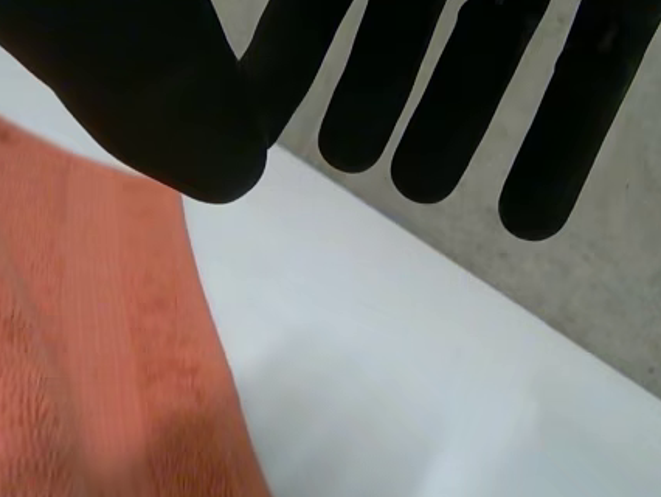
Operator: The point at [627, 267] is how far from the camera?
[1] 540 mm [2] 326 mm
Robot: [1]
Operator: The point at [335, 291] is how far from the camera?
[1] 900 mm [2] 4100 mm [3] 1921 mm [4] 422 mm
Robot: [4]
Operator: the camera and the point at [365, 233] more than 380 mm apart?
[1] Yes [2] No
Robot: [1]
